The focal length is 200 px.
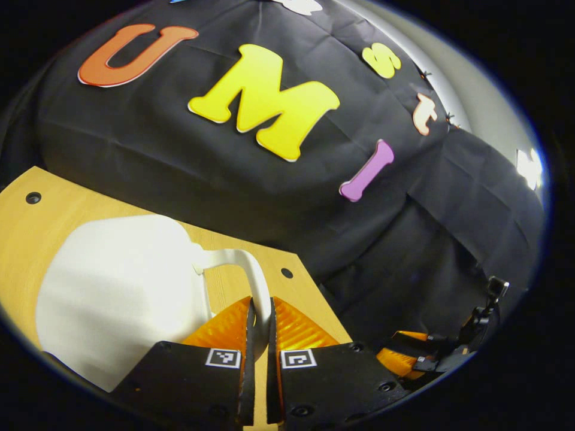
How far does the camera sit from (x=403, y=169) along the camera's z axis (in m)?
0.751

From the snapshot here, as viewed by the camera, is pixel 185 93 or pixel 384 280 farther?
pixel 384 280

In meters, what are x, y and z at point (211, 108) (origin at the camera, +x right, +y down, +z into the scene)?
(-0.170, -0.291, 0.356)

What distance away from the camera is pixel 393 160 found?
27.94 inches

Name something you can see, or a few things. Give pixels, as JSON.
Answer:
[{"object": "white lid", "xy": [121, 296]}]

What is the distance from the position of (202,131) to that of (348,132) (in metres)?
0.447

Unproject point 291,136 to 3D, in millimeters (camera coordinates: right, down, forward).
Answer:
(15, -248, 483)

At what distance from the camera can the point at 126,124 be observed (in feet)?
0.899

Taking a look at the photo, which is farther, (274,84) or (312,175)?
(312,175)

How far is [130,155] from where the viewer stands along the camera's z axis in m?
0.326

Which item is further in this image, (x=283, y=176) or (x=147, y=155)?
(x=283, y=176)

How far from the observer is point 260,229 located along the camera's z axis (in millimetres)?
647

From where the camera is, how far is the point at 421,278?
0.766m

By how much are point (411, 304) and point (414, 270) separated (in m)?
0.256

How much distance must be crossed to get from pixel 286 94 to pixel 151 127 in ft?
1.150

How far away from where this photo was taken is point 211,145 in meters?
0.412

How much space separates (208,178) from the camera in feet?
1.505

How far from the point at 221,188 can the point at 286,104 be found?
317mm
